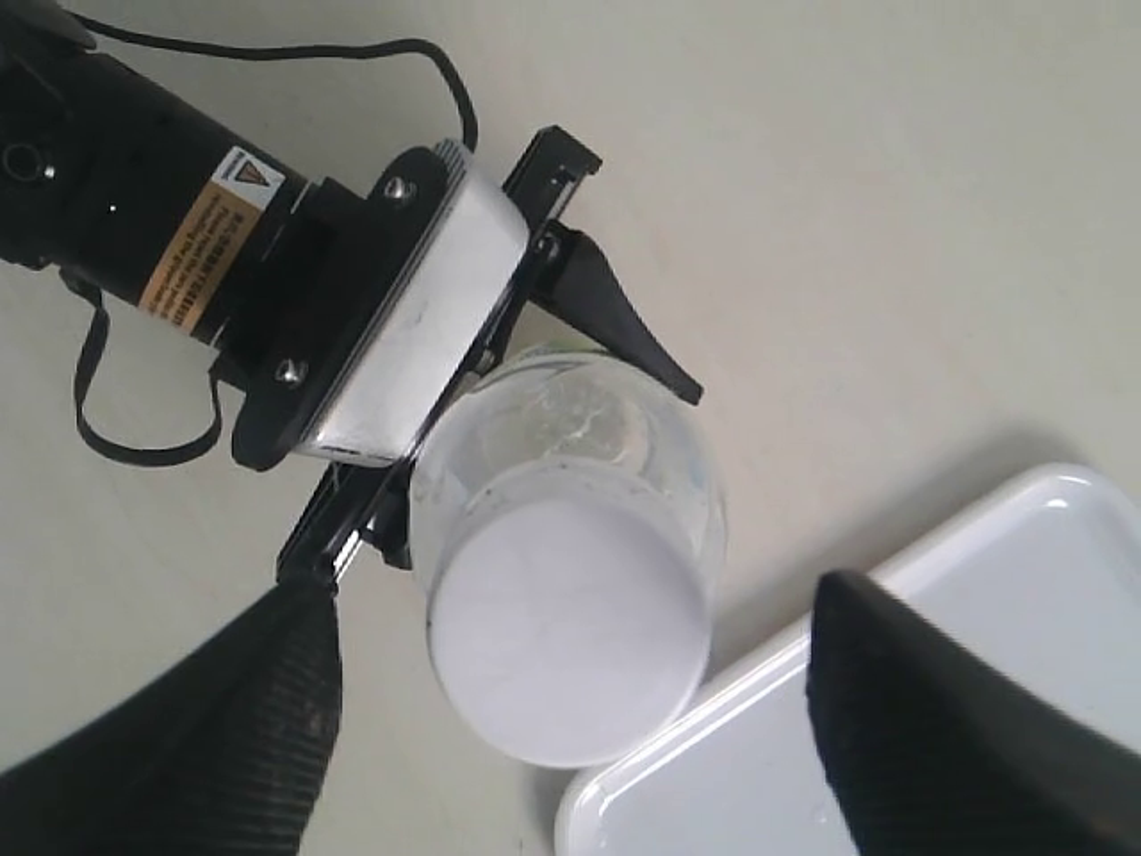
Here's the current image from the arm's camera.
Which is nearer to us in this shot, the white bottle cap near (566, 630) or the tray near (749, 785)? The white bottle cap.
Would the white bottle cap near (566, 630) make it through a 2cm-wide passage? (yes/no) No.
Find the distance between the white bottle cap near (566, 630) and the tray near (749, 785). 25.8cm.
